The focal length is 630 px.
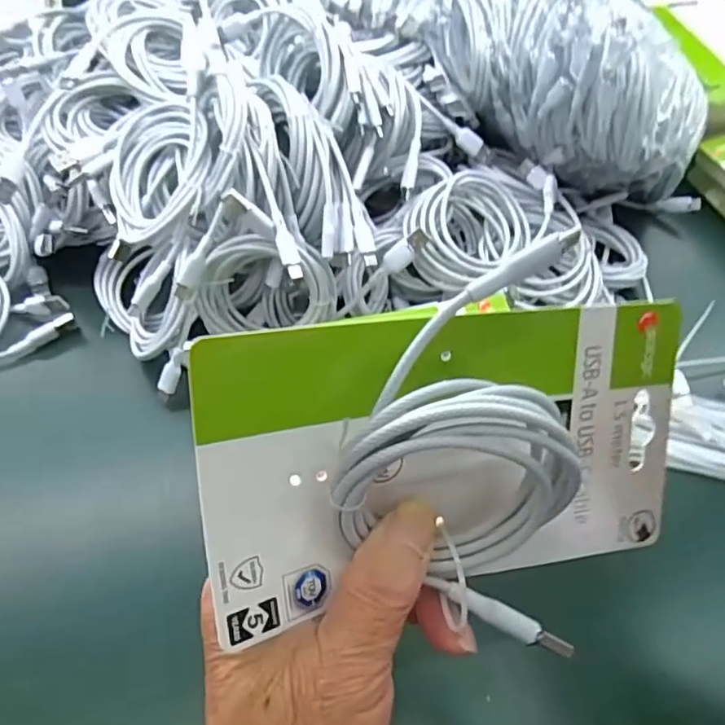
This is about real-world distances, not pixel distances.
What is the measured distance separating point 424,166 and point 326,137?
0.09 m

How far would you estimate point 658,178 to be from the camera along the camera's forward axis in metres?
0.47

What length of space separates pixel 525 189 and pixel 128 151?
0.921 ft

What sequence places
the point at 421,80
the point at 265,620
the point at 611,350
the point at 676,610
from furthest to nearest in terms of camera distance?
1. the point at 421,80
2. the point at 676,610
3. the point at 611,350
4. the point at 265,620

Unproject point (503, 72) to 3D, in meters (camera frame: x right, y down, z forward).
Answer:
(0.098, -0.201, 0.436)

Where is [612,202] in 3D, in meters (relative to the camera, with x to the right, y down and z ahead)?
(0.205, -0.131, 0.511)

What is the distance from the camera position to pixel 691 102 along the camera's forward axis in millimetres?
449

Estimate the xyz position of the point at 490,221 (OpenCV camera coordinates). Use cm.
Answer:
(8.9, -9.8, 43.6)

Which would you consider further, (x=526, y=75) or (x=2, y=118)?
(x=2, y=118)

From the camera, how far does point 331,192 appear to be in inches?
15.09

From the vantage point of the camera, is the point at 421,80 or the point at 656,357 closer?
the point at 656,357

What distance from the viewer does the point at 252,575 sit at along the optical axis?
0.20m

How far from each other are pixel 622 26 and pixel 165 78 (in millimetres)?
290

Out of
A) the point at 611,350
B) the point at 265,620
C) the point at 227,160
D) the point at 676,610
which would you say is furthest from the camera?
the point at 676,610

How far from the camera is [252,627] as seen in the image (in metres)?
0.20

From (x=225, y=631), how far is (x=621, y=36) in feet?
1.23

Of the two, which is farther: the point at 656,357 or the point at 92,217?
the point at 92,217

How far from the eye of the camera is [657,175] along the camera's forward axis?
1.537 feet

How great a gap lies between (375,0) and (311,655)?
0.50 metres

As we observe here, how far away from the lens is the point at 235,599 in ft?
0.64

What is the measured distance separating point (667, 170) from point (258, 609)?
43.3 centimetres

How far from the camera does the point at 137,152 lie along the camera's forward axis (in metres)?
0.41

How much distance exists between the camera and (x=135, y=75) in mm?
416
